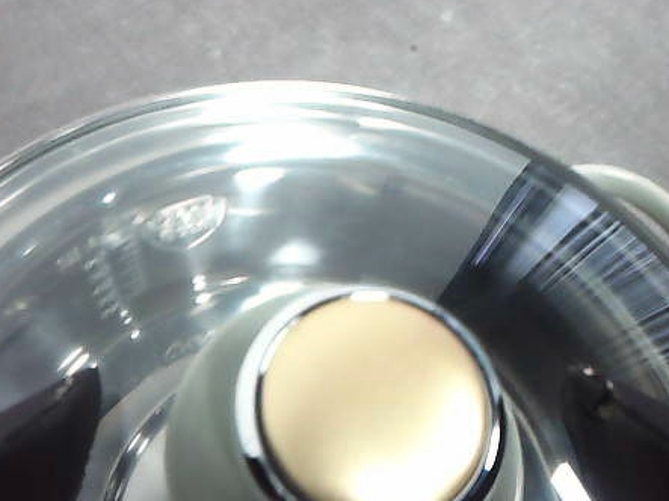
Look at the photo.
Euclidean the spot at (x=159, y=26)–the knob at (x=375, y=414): 35.2 cm
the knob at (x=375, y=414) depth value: 11.5 cm
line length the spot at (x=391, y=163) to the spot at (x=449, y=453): 12.3 cm
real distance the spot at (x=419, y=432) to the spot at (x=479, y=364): 1.8 cm
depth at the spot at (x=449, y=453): 11.4 cm
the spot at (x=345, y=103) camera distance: 22.1 cm
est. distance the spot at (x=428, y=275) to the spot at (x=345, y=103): 6.3 cm
